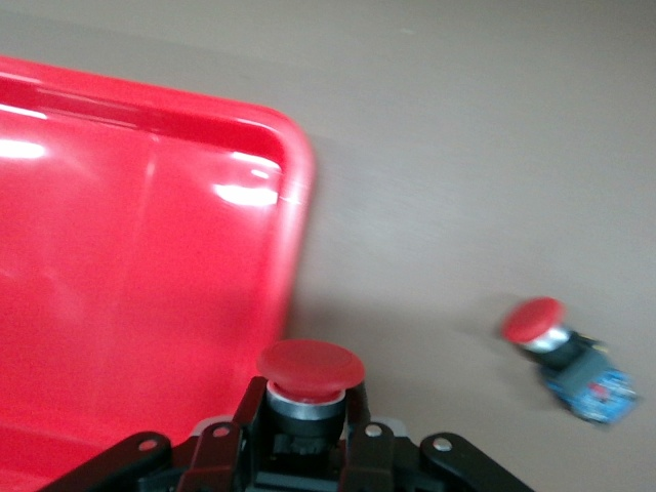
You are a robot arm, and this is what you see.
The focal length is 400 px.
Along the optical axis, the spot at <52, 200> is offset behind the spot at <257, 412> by 14.0 cm.
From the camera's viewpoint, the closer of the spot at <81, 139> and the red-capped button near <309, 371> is the red-capped button near <309, 371>.
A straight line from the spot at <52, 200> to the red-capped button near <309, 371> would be 24.3 cm long.
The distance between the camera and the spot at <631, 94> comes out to 26.4 cm.
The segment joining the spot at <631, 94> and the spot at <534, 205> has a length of 9.9 cm.
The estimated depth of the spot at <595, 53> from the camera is 26.6 cm.
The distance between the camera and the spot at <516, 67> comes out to 26.7 cm.
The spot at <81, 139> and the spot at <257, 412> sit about 24.2 cm from each other.
